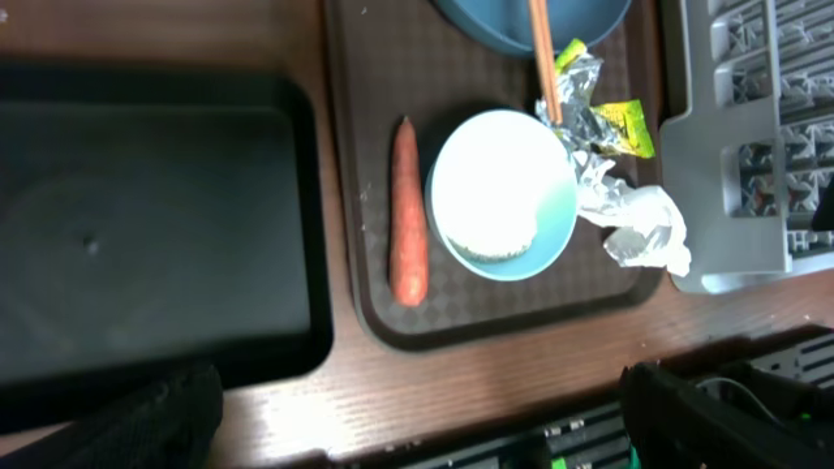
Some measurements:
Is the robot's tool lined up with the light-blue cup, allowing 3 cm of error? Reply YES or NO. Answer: NO
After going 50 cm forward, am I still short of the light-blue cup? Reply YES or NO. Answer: NO
